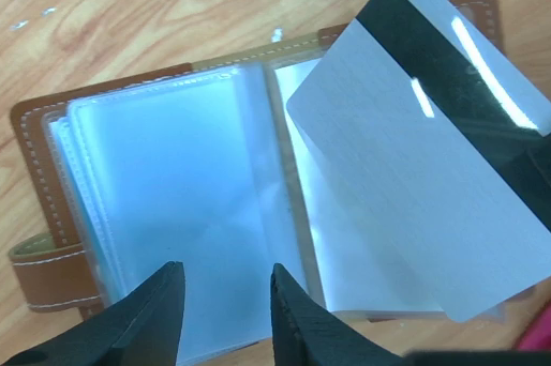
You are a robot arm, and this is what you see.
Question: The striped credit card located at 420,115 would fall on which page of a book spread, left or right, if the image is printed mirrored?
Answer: Left.

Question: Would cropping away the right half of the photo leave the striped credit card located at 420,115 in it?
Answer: No.

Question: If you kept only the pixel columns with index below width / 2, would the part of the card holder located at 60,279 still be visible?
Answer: Yes.

